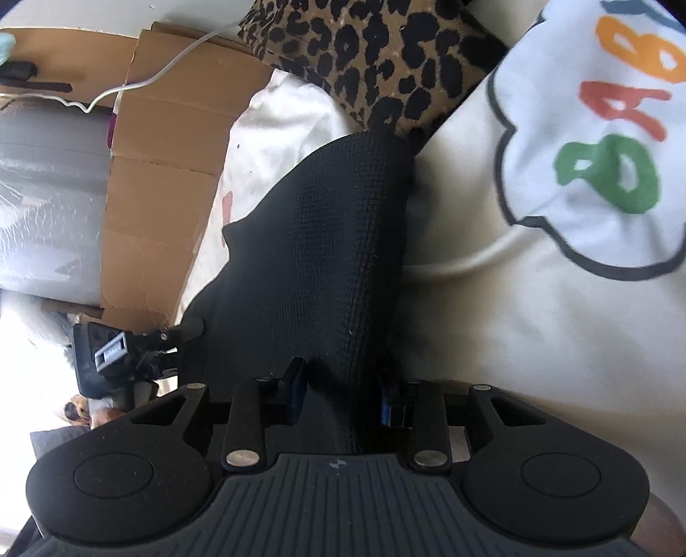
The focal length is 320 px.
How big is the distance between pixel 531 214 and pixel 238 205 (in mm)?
325

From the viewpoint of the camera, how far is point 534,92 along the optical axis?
9.0 centimetres

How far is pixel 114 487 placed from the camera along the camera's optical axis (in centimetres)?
3.8

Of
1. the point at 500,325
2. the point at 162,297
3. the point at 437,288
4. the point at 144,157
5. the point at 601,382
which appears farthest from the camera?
the point at 162,297

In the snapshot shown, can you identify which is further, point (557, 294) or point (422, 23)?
point (422, 23)

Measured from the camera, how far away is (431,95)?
0.124 m

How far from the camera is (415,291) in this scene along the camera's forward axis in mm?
139

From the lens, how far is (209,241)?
1.477ft

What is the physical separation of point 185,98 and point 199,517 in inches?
19.32

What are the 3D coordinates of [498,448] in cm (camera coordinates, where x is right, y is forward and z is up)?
(3.3, 5.4, -3.3)

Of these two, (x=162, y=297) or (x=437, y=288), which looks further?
(x=162, y=297)

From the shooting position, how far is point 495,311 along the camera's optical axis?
106mm

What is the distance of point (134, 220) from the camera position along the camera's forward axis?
521mm

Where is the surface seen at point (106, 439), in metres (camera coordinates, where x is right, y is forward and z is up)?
(-0.051, 0.050, -0.033)

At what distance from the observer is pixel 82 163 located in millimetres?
469

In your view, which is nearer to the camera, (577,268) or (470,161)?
(577,268)

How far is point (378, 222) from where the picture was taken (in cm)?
10.8

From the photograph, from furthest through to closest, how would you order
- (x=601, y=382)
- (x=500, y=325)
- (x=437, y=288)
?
(x=437, y=288) → (x=500, y=325) → (x=601, y=382)

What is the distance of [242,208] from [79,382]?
27.2 centimetres

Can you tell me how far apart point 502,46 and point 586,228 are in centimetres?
9.5

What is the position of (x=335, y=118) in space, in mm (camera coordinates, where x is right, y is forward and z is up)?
(-2, 187, 111)

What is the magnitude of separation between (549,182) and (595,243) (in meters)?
0.032

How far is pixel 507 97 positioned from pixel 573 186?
47 mm
